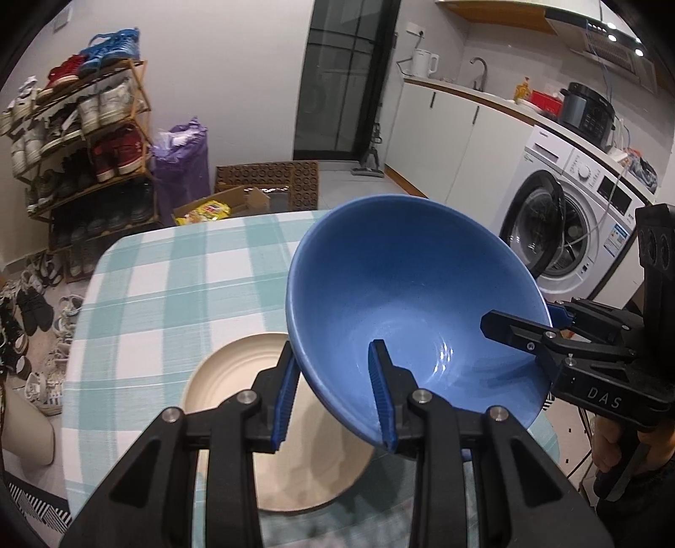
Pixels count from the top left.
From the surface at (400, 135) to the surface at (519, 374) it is 204cm.
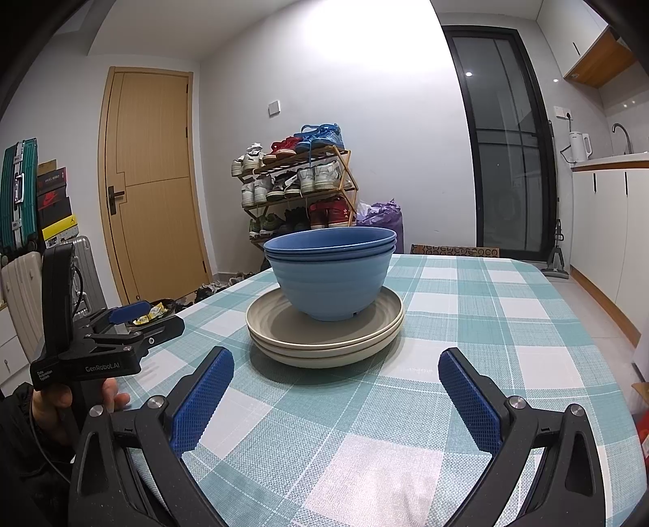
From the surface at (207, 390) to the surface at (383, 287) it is 30cm.
